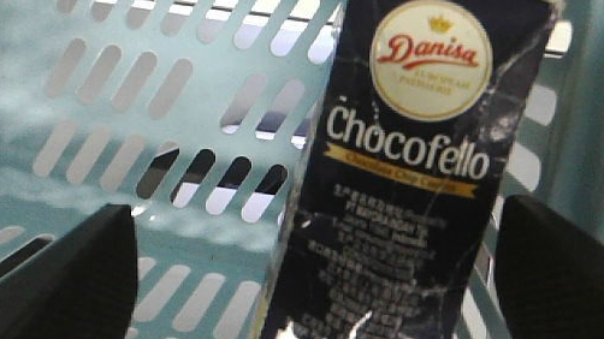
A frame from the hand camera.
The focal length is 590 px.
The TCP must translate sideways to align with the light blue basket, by 123 millimetres left.
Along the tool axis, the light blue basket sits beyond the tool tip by 183 millimetres.
